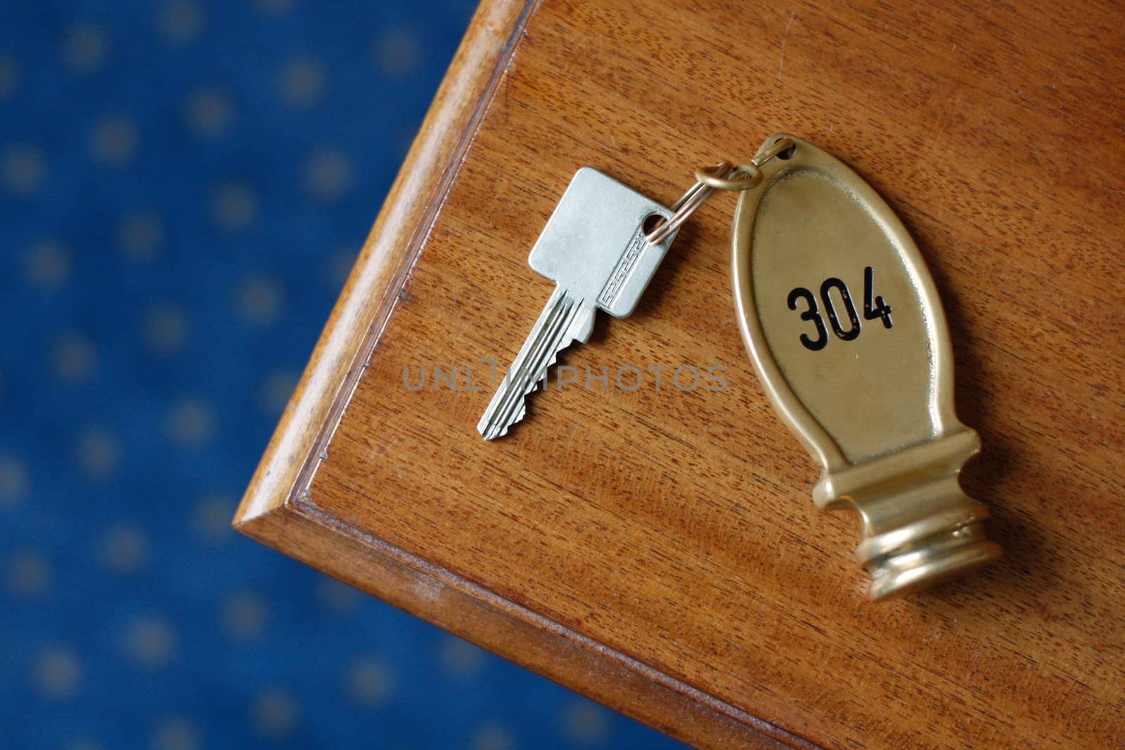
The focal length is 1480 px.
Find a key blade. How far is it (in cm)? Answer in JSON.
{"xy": [531, 365], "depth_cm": 28.9}
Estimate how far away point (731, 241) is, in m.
0.285
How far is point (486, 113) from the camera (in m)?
0.293
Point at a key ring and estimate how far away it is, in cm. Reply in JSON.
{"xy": [717, 182], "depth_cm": 27.6}
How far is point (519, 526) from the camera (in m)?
0.290
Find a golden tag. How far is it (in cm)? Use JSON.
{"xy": [858, 365], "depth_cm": 28.4}
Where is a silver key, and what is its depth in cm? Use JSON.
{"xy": [581, 279], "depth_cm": 28.8}
